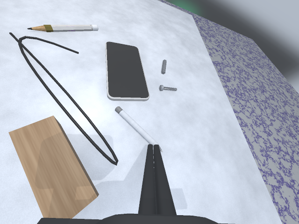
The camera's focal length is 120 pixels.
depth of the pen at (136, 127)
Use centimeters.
16.2 cm.
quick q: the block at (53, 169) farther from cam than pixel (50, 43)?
No.
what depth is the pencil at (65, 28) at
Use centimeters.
21.8 cm.
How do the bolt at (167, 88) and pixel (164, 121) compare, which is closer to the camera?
Pixel (164, 121).
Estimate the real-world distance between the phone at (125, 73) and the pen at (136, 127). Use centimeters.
10.4 cm.
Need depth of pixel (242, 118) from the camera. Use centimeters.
174.6 cm.
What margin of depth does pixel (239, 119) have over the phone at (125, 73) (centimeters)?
151.0 cm.
